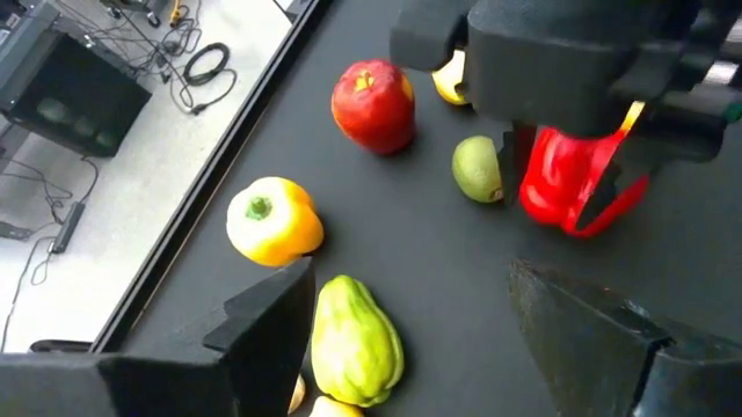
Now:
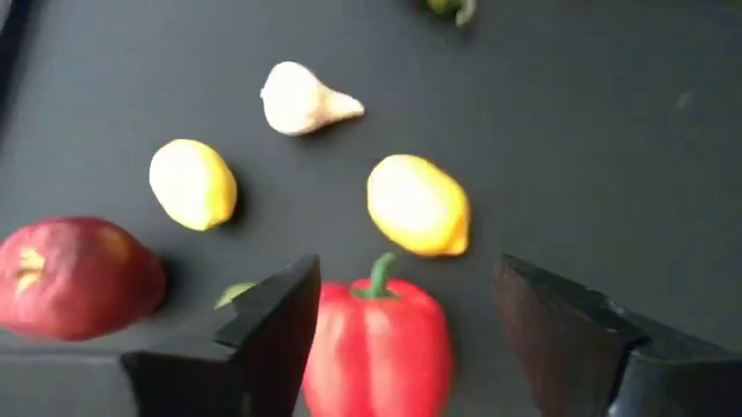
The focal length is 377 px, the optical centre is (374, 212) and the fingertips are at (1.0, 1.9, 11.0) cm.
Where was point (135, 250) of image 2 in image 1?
[413, 98]
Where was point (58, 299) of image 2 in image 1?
[377, 98]
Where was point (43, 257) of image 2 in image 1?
[373, 77]
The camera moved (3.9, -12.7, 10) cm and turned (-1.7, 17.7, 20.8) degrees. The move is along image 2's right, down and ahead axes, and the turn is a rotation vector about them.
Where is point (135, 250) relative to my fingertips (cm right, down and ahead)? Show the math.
Match in image 1: (413, 98)
Lens distortion: small
With the camera's turn undone = (413, 98) rotated by (1.7, -17.7, -20.8) degrees = (250, 97)
Parallax in y = 97 - 250 = -153 px
Pixels from centre = 97 - 212 = -115 px
Depth = (focal length * move down - pixels from centre * move ahead) / parallax = (377 * (-12.7) - (-115) * 10) / (-153) = (-4787.9 - (-1150)) / (-153) = -3637.9 / (-153) = 23.8 cm
Right of the camera: about -15.3 cm
Down from the camera: about 2.4 cm
Offset = (right, down, depth) - fingertips = (-15.3, 2.4, 23.8) - (1.0, 1.9, 11.0) = (-16.3, 0.5, 12.8) cm
If I closed now, would that point be between the fingertips? no
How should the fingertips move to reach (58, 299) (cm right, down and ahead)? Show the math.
Match in image 1: (377, 98)
Lens distortion: small
With the camera's turn undone = (377, 98) rotated by (1.7, -17.7, -20.8) degrees = (212, 107)
Parallax in y = 107 - 299 = -192 px
Pixels from centre = 107 - 212 = -105 px
Depth = (focal length * move down - pixels from centre * move ahead) / parallax = (377 * (-12.7) - (-105) * 10) / (-192) = (-4787.9 - (-1050)) / (-192) = -3737.9 / (-192) = 19.5 cm
Right of the camera: about -16.6 cm
Down from the camera: about 4.6 cm
Offset = (right, down, depth) - fingertips = (-16.6, 4.6, 19.5) - (1.0, 1.9, 11.0) = (-17.6, 2.7, 8.5) cm
If I closed now, would that point be between the fingertips? no
